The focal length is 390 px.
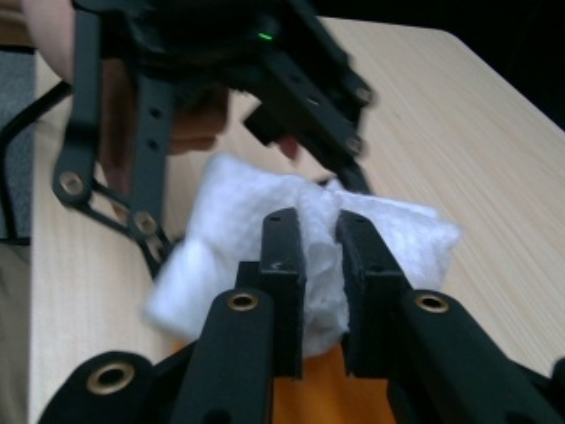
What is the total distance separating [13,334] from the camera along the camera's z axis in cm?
27.6

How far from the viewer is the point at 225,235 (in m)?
0.082

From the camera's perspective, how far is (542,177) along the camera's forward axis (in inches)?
16.40

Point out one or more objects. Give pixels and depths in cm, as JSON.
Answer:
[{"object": "crumpled white wipe", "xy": [239, 219], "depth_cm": 8.4}]

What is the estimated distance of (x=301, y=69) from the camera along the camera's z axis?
15.5 cm

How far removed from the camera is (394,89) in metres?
0.461

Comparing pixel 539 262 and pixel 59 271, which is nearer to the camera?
pixel 59 271

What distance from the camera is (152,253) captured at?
0.401 ft

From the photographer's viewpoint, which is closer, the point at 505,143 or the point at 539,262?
the point at 539,262

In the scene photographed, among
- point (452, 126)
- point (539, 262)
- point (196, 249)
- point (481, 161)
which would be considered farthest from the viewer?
point (452, 126)

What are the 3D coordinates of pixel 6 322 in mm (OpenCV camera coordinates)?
(-206, 82, 280)

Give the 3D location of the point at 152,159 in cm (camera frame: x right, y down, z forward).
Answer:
(-4.0, -1.6, 11.6)

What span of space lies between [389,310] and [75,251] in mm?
209

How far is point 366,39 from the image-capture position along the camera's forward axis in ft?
1.757

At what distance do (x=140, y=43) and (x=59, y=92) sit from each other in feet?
0.569

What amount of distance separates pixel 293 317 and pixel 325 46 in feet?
0.375

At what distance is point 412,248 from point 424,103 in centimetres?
41.8

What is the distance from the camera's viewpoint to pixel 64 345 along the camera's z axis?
0.620ft
